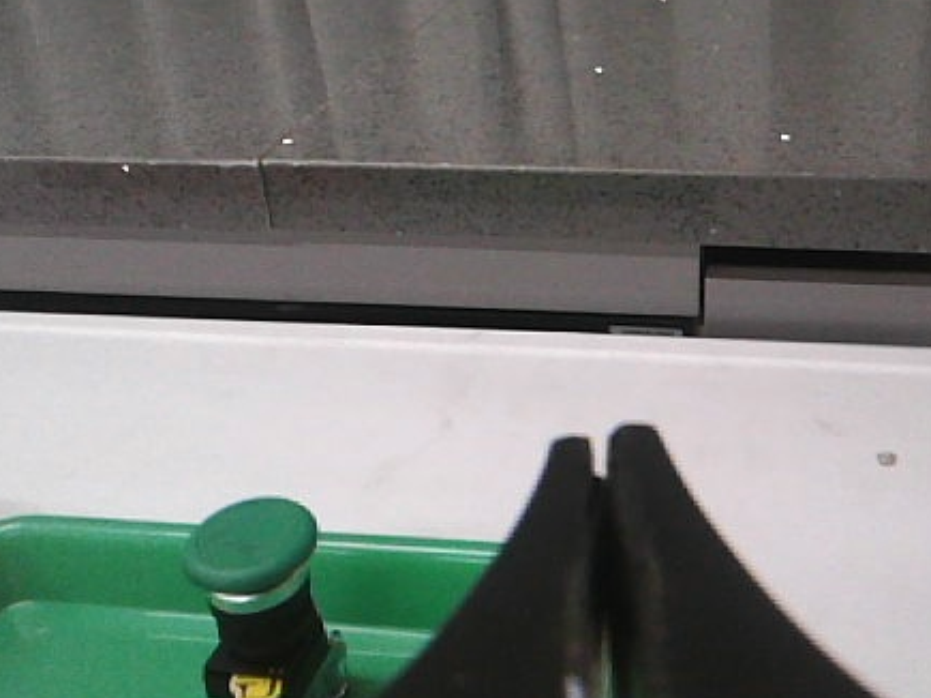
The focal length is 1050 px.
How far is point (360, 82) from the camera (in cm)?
64.5
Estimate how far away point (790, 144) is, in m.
0.534
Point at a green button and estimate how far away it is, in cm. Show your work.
Pixel: (251, 547)
Edge pixels: (187, 545), (313, 545)
Apparent size = 313 - 187 = 126 px
Real size ≈ 3.7 cm
Distance from the camera = focal length · real size / apparent size = 1050 · 3.7 / 126 = 30.8 cm
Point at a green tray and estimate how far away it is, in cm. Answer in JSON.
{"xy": [67, 634], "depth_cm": 38.4}
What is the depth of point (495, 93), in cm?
62.0
